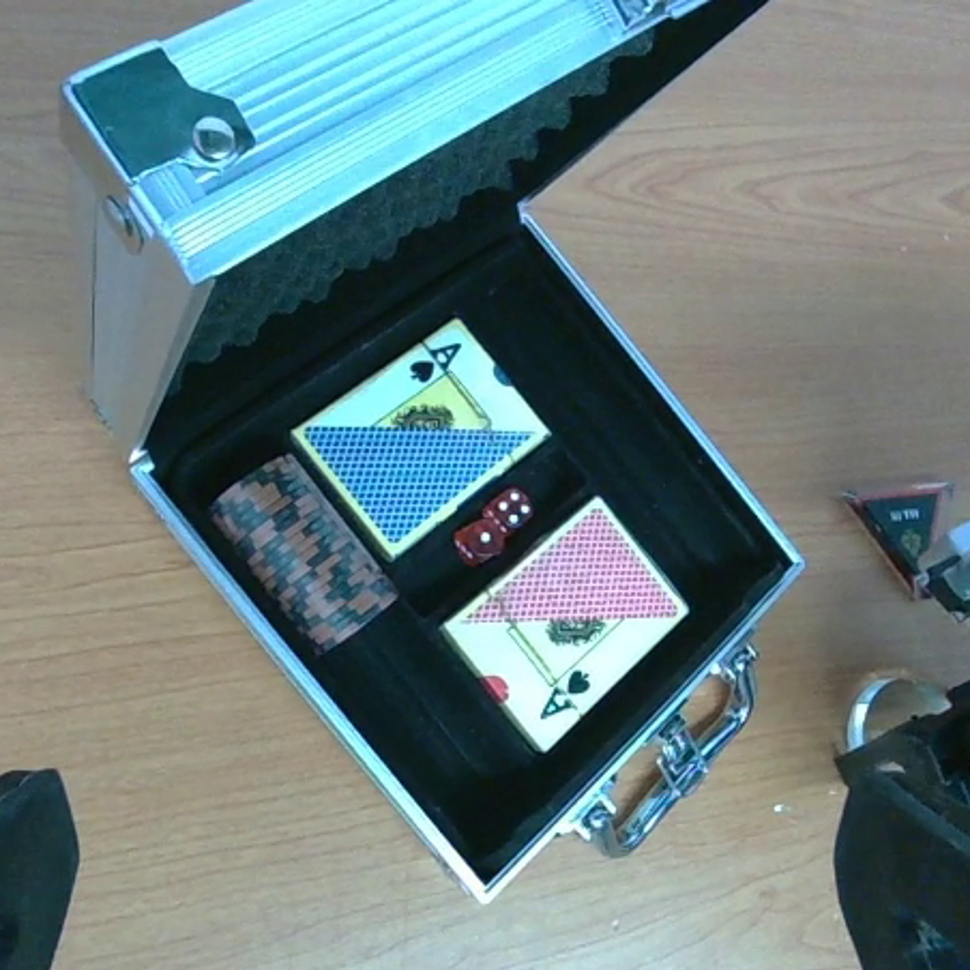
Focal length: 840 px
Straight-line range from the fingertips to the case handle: 29 centimeters.
